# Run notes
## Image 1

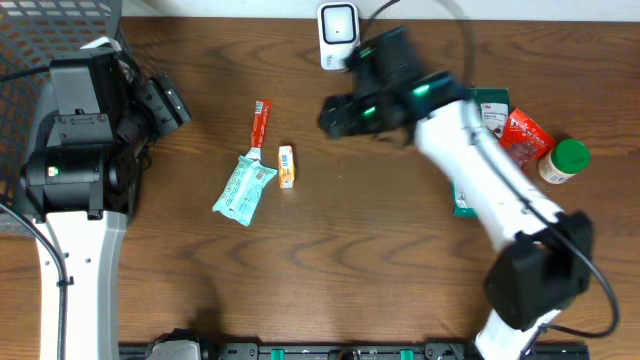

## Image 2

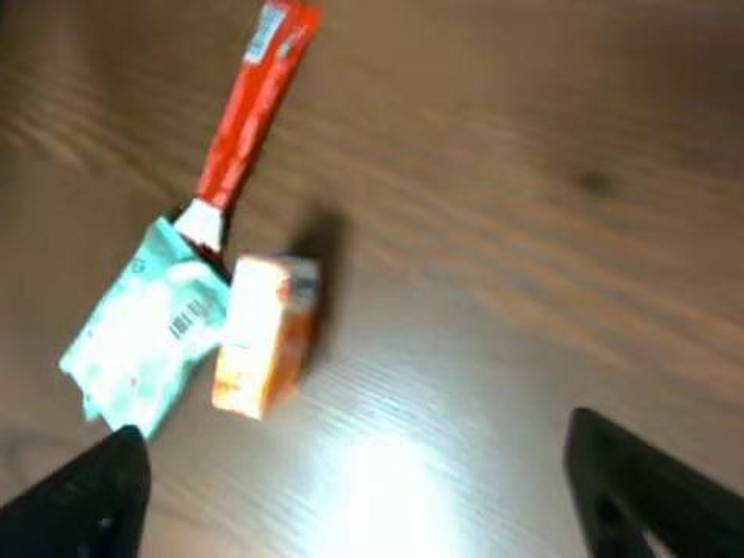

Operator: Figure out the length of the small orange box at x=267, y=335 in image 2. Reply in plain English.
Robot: The real-world length of the small orange box at x=267, y=335 in image 2 comes to approximately 0.079 metres.
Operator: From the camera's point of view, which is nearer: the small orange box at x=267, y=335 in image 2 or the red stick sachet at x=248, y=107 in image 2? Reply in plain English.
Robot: Depth-wise, of the small orange box at x=267, y=335 in image 2 and the red stick sachet at x=248, y=107 in image 2, the nearer is the small orange box.
